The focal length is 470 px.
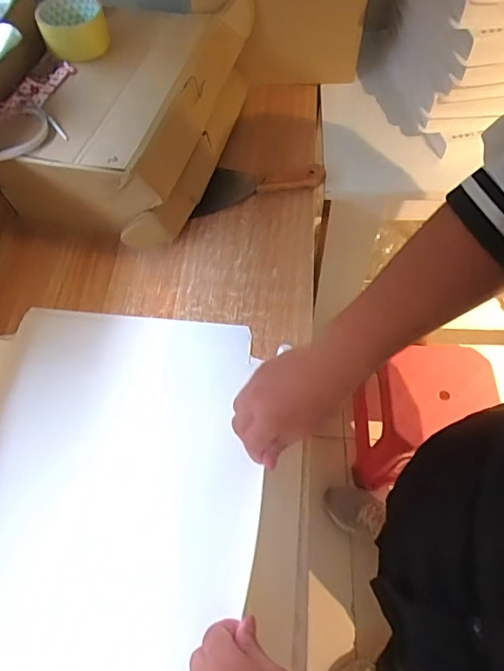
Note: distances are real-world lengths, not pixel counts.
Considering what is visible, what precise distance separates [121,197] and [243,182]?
7.16 inches

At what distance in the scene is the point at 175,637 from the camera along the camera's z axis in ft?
1.370

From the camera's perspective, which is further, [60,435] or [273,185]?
[273,185]

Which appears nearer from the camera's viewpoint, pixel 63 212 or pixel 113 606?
pixel 113 606

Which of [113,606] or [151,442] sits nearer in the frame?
[113,606]

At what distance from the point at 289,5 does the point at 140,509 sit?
662mm

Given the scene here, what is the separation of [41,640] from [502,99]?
0.771 meters

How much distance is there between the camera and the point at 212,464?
0.509 meters

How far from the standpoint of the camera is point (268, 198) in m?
0.604

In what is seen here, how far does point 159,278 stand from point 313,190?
0.237m

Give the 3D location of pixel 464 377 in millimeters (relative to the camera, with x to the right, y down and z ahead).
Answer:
(467, 89, 1054)

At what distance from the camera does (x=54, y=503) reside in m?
0.498

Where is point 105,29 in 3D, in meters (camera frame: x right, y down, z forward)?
(-0.184, -0.383, 0.547)

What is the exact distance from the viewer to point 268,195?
1.982 feet

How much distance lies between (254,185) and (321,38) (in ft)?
0.859

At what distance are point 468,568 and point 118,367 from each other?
386 mm

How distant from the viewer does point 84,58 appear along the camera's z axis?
558mm

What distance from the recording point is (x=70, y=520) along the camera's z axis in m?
0.491

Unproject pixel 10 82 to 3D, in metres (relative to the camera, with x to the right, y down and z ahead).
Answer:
(-0.292, -0.306, 0.530)

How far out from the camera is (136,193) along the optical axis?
1.599ft

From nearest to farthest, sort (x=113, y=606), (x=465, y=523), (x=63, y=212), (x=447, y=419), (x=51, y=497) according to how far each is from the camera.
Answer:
(x=465, y=523)
(x=113, y=606)
(x=51, y=497)
(x=63, y=212)
(x=447, y=419)

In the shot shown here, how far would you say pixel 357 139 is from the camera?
25.31 inches

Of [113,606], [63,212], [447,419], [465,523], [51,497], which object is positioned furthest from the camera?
[447,419]
